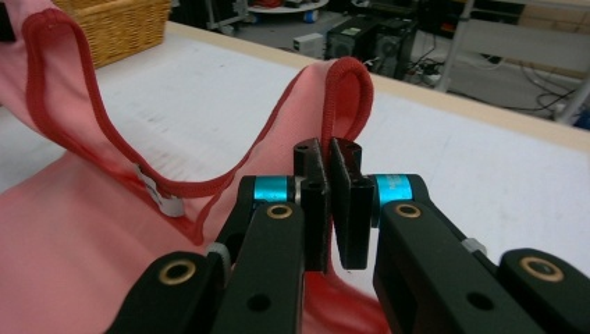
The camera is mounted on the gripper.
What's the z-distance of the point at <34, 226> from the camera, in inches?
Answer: 9.2 inches.
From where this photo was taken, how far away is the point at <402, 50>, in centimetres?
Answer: 163.3 centimetres.
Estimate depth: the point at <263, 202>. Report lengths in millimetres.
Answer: 86 millimetres.
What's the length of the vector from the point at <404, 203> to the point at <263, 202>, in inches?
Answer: 1.5 inches.
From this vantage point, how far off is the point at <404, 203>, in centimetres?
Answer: 7.6 centimetres.
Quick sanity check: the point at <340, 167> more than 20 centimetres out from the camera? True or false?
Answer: False.
